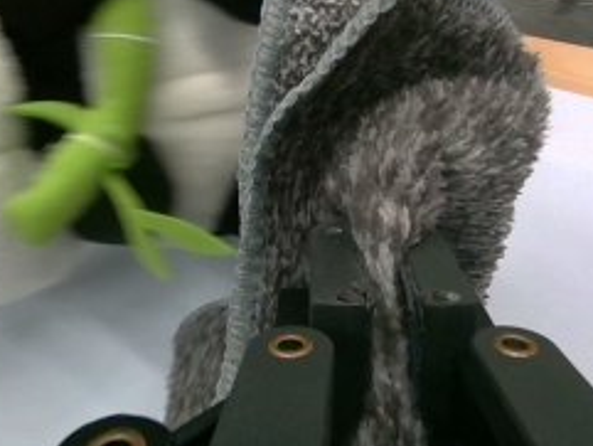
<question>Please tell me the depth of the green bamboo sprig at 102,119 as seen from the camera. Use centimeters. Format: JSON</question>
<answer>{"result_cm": 16.8}</answer>
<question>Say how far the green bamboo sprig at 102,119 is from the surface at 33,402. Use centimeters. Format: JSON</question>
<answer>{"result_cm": 16.4}</answer>
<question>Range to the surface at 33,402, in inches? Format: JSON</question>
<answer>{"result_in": 10.3}</answer>
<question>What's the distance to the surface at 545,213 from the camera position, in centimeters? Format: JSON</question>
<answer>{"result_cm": 25.7}</answer>
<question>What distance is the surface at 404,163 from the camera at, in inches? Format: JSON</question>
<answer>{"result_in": 3.8}</answer>
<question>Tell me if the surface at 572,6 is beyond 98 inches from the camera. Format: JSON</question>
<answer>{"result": false}</answer>
